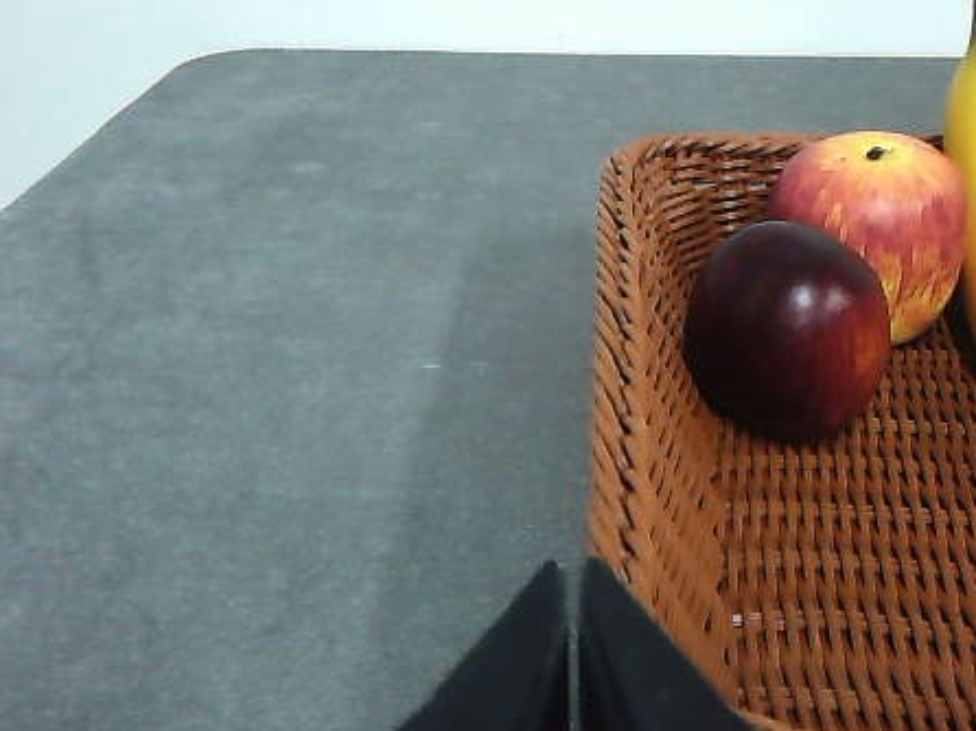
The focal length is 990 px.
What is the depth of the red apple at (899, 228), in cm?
34.7
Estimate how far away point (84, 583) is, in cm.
27.8
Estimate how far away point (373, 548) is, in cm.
29.1
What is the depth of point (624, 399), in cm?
25.2
